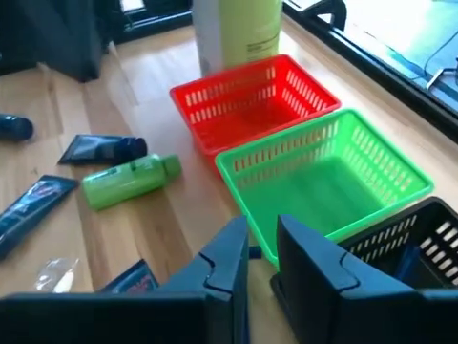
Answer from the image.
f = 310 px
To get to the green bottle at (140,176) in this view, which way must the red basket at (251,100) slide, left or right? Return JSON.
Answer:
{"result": "left"}
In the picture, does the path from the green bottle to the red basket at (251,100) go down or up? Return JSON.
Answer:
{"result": "up"}
